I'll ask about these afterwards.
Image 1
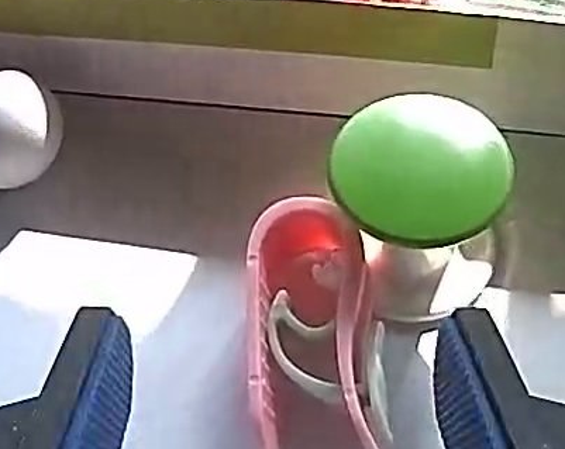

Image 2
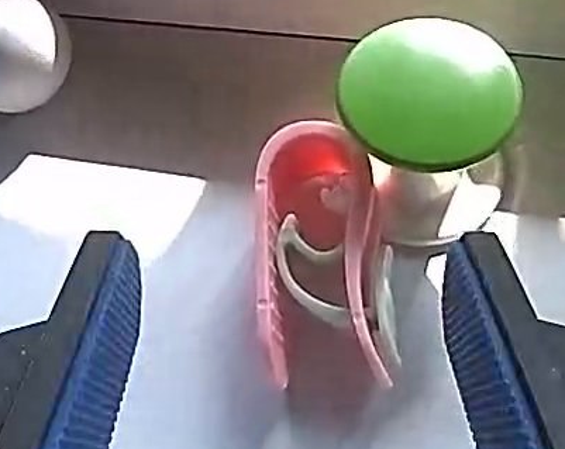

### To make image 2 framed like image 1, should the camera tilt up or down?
up

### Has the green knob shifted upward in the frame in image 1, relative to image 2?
no

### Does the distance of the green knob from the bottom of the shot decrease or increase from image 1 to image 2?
increase

